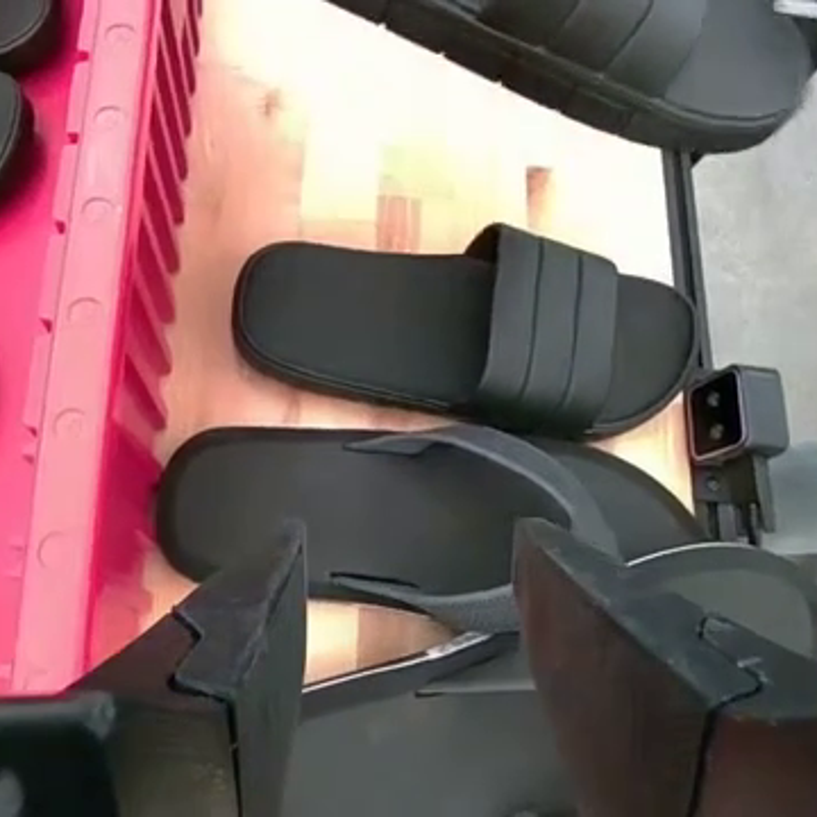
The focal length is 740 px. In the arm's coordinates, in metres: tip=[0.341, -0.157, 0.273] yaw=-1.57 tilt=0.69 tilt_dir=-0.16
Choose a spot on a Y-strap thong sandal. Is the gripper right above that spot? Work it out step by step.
Y-strap thong sandal: at (405, 511)
Where the gripper would land: (294, 634)
Offset right in the image ≈ 0.055 m
Offset up in the image ≈ 0.060 m
Image right, in the arm's axes = (cos(yaw), sin(yaw)) = (cos(-1.57), sin(-1.57)) = (0.001, -1.000)
Image up, in the arm's axes = (-sin(yaw), cos(yaw)) = (1.000, 0.001)
Move = offset right * image right + offset up * image up = 0.055 * (0.001, -1.000) + 0.060 * (1.000, 0.001) = (0.060, -0.055) m
Target = tip + move = (0.341, -0.157) + (0.060, -0.055) = (0.401, -0.212) m
Distance to move = sqrt(0.060^2 + (-0.055)^2) = 0.081 m
Lined up (within 0.02 m)? 0.081 >= 0.02, so no
